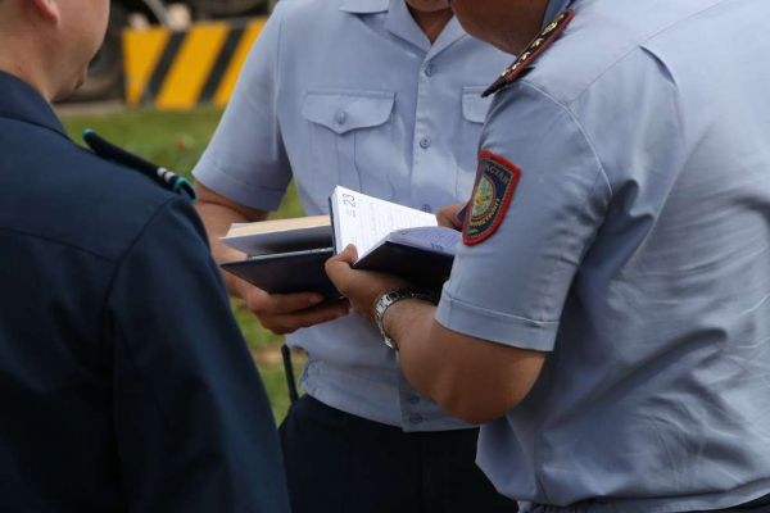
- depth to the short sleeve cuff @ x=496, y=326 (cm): 205.1
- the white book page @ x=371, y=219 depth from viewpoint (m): 2.429
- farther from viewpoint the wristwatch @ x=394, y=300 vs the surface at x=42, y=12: wristwatch @ x=394, y=300
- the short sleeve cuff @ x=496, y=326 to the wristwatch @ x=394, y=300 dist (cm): 24.1
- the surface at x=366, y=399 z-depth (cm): 261.4
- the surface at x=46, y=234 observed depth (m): 1.832
